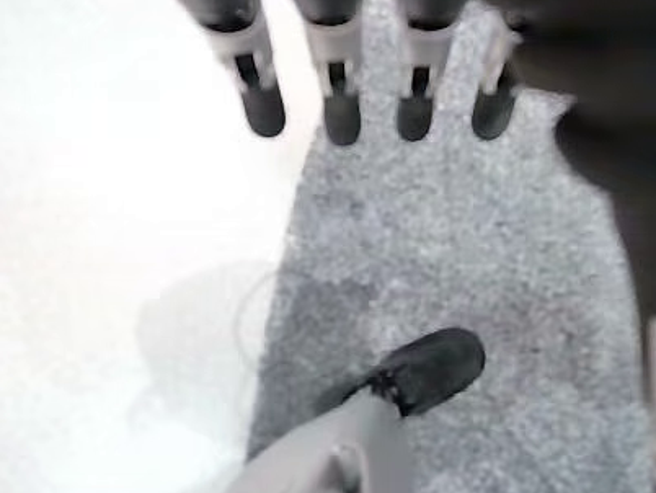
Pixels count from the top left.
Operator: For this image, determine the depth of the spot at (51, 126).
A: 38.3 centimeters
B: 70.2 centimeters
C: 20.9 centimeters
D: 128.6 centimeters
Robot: B: 70.2 centimeters
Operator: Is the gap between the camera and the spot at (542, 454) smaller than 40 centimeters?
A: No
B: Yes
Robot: A: No
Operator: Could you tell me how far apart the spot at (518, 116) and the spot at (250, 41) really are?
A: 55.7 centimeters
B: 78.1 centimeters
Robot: A: 55.7 centimeters
